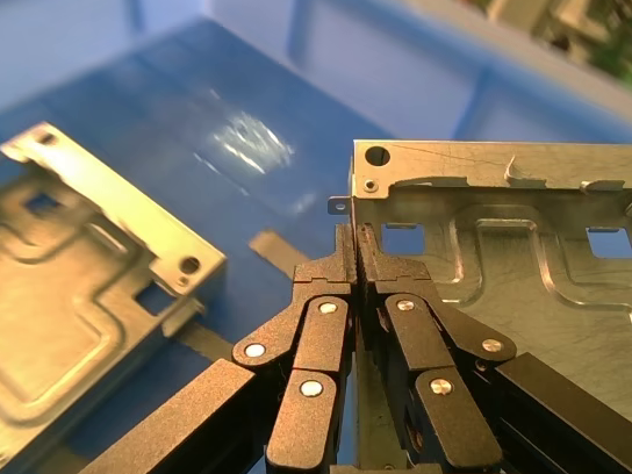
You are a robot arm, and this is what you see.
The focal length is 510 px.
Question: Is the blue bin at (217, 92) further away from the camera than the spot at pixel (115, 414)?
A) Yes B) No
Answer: A) Yes

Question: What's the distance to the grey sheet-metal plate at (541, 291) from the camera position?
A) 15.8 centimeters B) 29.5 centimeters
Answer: A) 15.8 centimeters

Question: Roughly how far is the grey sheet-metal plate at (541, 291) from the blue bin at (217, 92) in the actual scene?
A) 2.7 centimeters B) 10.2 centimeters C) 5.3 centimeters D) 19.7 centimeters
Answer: D) 19.7 centimeters

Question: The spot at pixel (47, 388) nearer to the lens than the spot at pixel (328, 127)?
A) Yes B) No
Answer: A) Yes

